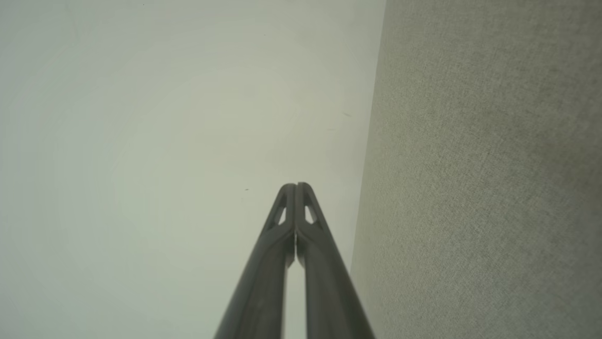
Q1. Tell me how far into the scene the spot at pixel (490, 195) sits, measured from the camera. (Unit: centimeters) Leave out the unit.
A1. 16.5

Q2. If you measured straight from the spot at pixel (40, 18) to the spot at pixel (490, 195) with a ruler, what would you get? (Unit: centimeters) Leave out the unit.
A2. 61.7

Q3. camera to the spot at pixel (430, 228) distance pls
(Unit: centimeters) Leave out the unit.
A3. 23.6

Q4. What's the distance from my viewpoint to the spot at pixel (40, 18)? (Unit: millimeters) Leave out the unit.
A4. 385

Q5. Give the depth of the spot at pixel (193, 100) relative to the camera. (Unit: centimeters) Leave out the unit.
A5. 42.5

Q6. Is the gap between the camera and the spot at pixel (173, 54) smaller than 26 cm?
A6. no

